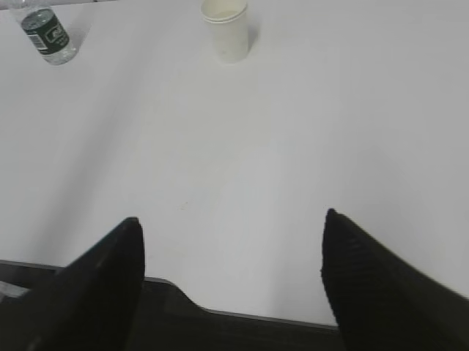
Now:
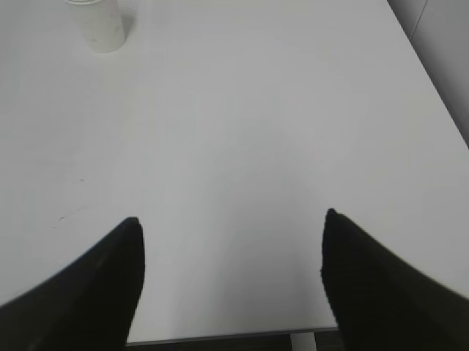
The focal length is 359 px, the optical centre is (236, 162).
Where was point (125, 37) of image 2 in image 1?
[249, 48]
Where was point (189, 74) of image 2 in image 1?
[303, 85]
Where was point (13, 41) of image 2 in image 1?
[158, 50]
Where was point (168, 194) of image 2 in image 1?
[276, 194]
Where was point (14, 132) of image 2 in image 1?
[157, 128]
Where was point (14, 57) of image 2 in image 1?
[159, 64]
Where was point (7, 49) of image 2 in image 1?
[154, 57]
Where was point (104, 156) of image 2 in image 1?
[225, 154]
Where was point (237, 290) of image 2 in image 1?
hidden
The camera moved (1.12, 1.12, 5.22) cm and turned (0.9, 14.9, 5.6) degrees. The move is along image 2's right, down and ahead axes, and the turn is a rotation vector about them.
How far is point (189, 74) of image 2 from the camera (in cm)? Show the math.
Same point in image 1: (303, 85)
Lens distortion: small
With the camera's turn undone = (303, 85) rotated by (-0.9, -14.9, -5.6) degrees = (201, 90)
Disparity in y = 90 - 74 = 16 px
Pixels from centre = 90 - 162 = -72 px
Depth = (focal length · move down - pixels from centre · move ahead) / disparity = (359 · 1.12 - (-72) · 5.22) / 16 = (402.08 - (-375.84)) / 16 = 777.92 / 16 = 48.6 cm
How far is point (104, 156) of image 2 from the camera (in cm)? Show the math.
Same point in image 1: (225, 154)
Lens distortion: small
With the camera's turn undone = (225, 154) rotated by (-0.9, -14.9, -5.6) degrees = (128, 165)
Disparity in x = 128 - 104 = 24 px
Pixels from centre = 128 - 236 = -108 px
Depth = (focal length · move right - pixels from centre · move ahead) / disparity = (359 · 1.12 - (-108) · 5.22) / 24 = (402.08 - (-563.76)) / 24 = 965.84 / 24 = 40.2 cm
